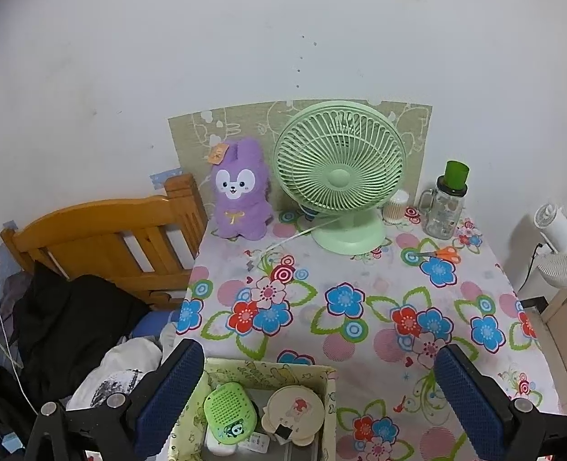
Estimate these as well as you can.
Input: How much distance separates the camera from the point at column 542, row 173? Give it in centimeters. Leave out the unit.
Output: 58.3
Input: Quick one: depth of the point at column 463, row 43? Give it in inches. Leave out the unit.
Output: 16.3
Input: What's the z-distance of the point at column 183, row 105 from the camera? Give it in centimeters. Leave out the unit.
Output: 55.5
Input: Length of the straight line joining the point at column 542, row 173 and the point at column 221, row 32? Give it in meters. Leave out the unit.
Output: 0.969
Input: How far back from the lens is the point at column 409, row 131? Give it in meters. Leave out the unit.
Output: 0.579
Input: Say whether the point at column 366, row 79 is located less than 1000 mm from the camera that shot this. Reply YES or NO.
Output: YES
